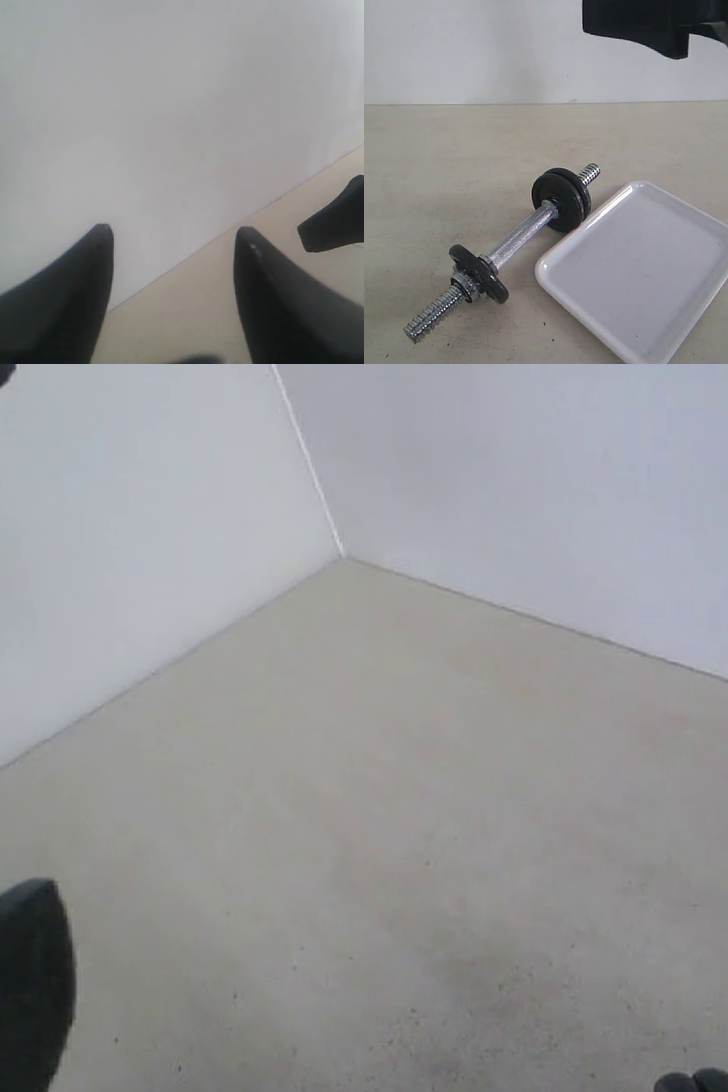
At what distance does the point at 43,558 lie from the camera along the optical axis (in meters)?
0.835

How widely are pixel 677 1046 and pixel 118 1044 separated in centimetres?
35.8

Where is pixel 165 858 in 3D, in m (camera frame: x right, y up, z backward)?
(-0.164, -0.109, -0.726)

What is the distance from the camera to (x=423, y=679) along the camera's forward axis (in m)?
0.840

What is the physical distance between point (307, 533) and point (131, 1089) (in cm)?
64.7

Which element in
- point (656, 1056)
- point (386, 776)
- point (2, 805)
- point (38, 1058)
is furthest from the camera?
point (2, 805)

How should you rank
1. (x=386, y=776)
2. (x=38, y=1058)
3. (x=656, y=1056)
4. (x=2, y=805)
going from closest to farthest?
1. (x=38, y=1058)
2. (x=656, y=1056)
3. (x=386, y=776)
4. (x=2, y=805)

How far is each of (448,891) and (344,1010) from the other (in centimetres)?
11.1

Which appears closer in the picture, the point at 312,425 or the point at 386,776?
the point at 386,776

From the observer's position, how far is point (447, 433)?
0.762 m

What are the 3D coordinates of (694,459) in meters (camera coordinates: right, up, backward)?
(0.234, 0.191, -0.587)

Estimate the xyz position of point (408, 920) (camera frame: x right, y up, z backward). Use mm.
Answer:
(32, -136, -602)

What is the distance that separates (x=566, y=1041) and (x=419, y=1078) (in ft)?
0.294

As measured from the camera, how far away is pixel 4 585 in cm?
82.5

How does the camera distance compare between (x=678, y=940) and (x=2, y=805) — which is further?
(x=2, y=805)

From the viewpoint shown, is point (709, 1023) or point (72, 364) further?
point (72, 364)

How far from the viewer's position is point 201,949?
0.632 m

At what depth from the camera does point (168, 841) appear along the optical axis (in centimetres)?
74.4

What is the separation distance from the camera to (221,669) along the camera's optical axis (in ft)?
3.165

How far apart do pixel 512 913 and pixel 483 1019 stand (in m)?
0.081

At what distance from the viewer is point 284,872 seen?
0.672m

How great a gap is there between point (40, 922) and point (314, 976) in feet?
1.612

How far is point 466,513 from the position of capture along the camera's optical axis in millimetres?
812
